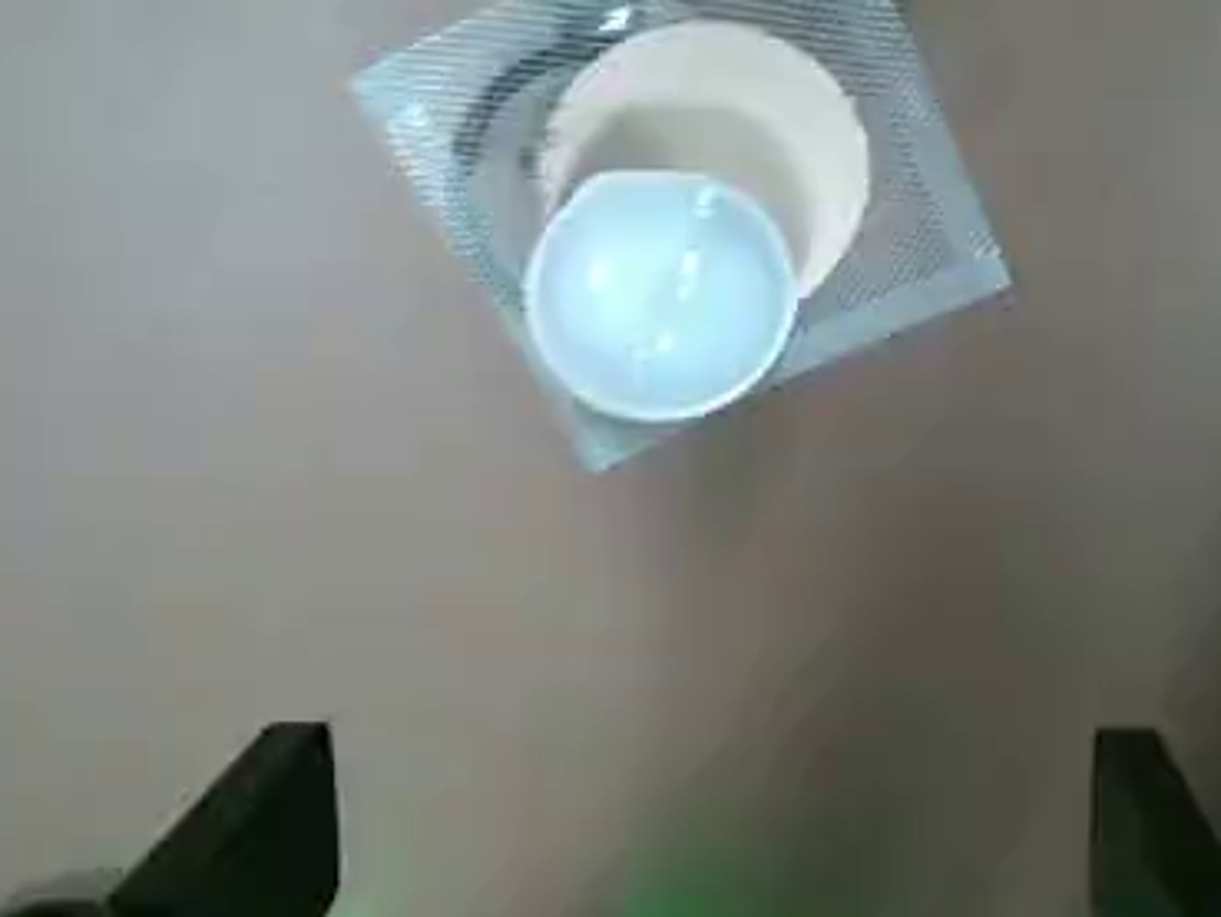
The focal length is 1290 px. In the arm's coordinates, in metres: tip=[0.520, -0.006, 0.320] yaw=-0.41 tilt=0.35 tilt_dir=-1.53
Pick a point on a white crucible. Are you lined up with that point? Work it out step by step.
White crucible: at (666, 296)
Spot straight below the gripper: (654, 239)
Offset right in the picture ≈ 0.002 m
Offset up in the picture ≈ -0.015 m
Picture right, in the arm's axes = (cos(yaw), sin(yaw)) = (cos(-0.41), sin(-0.41)) = (0.917, -0.399)
Picture up, in the arm's axes = (-sin(yaw), cos(yaw)) = (0.399, 0.917)
Move = offset right × picture right + offset up × picture up = 0.002 × (0.917, -0.399) + (-0.015) × (0.399, 0.917) = (-0.004, -0.015) m
New position = tip + move = (0.520, -0.006) + (-0.004, -0.015) = (0.516, -0.021) m
Distance to move = √((-0.004)² + (-0.015)²) = 0.016 m
Lined up (within 0.02 m)? 0.016 < 0.02, so yes
